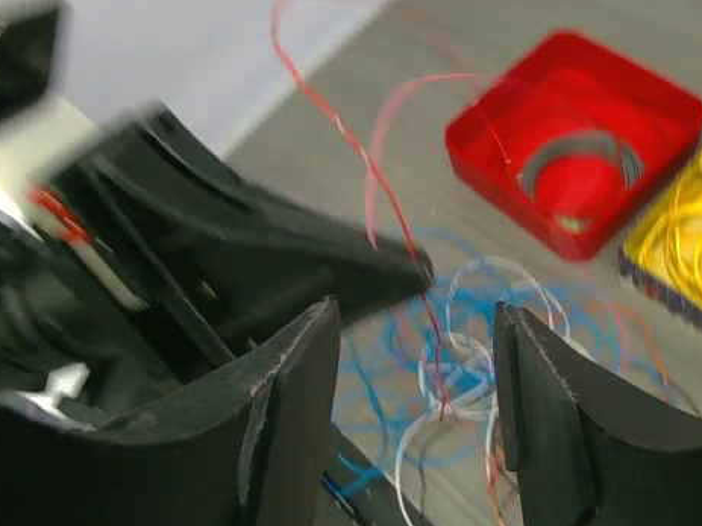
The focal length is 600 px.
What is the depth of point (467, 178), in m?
0.595
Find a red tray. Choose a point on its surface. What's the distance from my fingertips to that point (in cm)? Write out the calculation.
Where the fingertips would meet: pixel (417, 322), depth ≈ 14.9 cm
Red tray: pixel (572, 88), depth ≈ 63.4 cm
Forward = object depth - fingertip depth = 63.4 - 14.9 = 48.5 cm
Right of the fingertips ≈ 15.7 cm
Down from the fingertips ≈ -19.2 cm
Total distance = √(forward² + right² + down²) = √(48.5² + 15.7² + (-19.2)²) = 54.5 cm
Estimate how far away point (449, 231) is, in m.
0.594
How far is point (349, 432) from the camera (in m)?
0.521
